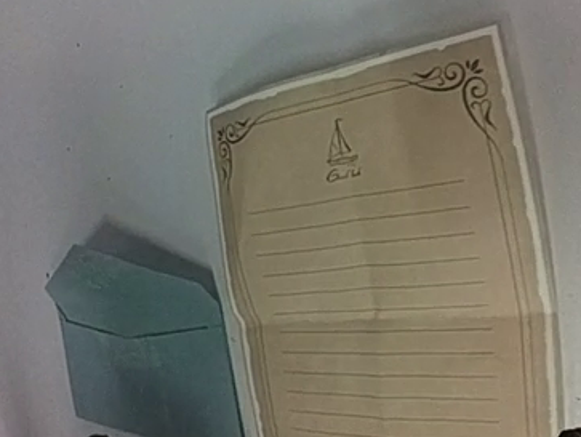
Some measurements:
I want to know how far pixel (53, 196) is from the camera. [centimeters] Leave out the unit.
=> 47.0
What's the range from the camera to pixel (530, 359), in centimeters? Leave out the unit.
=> 23.4
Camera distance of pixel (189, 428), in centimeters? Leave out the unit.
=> 38.1
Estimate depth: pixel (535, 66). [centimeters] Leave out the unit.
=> 22.2
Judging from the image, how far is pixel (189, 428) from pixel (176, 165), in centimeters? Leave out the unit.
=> 18.9
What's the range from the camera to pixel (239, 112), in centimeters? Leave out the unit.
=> 32.7
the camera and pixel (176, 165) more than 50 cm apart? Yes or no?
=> no
